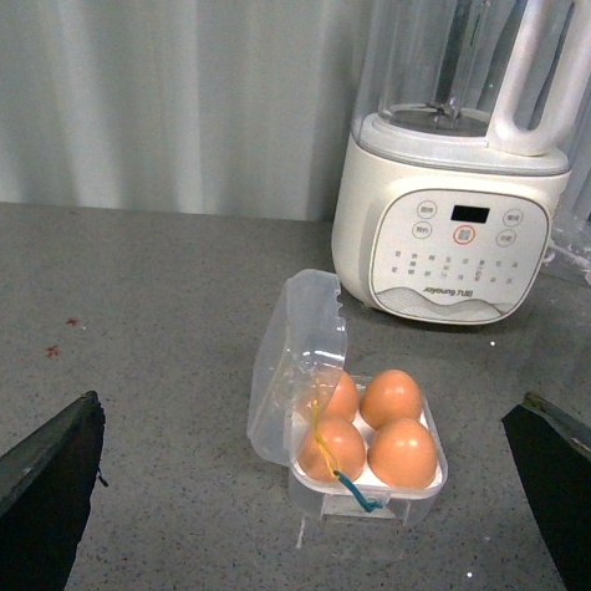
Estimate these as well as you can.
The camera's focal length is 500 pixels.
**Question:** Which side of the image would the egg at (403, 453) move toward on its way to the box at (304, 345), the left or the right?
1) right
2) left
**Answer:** 2)

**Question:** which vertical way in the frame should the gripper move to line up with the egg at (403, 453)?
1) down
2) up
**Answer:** 1)

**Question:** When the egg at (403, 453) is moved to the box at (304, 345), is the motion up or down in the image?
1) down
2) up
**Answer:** 2)

